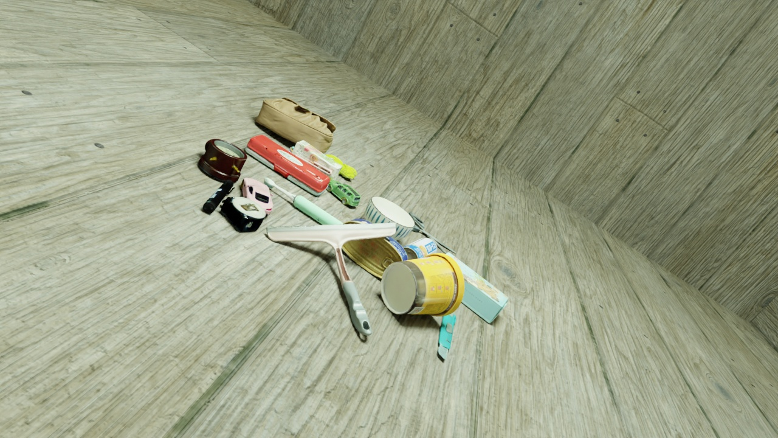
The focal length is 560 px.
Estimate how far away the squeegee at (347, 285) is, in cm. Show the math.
Endpoints: (266, 230), (396, 230)
Physical span ≈ 22.2 cm
Span in the image = 396 − 266 = 130 px
Distance from the camera = focal length × physical span ÷ span in the image = 560 × 22.2 ÷ 130 = 95.6 cm
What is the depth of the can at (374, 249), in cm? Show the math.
Endpoints: (348, 221), (403, 260)
Physical span ≈ 13.2 cm
Span in the image = √((403 − 348)² + (260 − 221)²) = 67 px
Distance from the camera = focal length × physical span ÷ span in the image = 560 × 13.2 ÷ 67 = 110.3 cm
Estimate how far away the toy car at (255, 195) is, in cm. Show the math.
Endpoints: (241, 182), (273, 206)
Physical span ≈ 7.4 cm
Span in the image = √((273 − 241)² + (206 − 182)²) = 40 px
Distance from the camera = focal length × physical span ÷ span in the image = 560 × 7.4 ÷ 40 = 103.6 cm
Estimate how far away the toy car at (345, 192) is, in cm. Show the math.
Endpoints: (330, 180), (358, 205)
Physical span ≈ 8.8 cm
Span in the image = √((358 − 330)² + (205 − 180)²) = 38 px
Distance from the camera = focal length × physical span ÷ span in the image = 560 × 8.8 ÷ 38 = 129.7 cm
